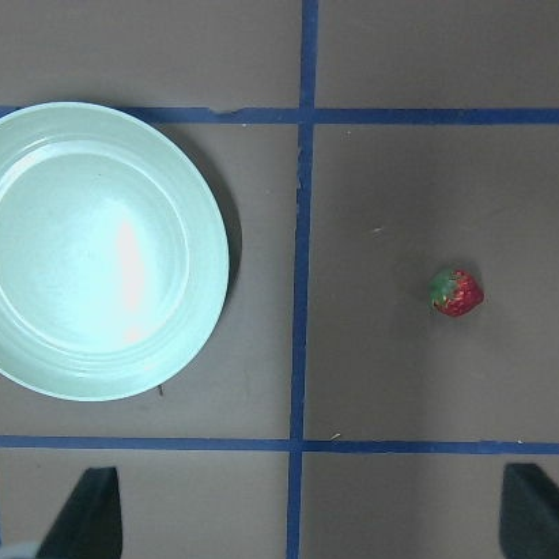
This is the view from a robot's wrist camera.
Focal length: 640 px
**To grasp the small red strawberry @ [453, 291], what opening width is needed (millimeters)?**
31 millimeters

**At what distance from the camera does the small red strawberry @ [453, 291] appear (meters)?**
0.42 meters

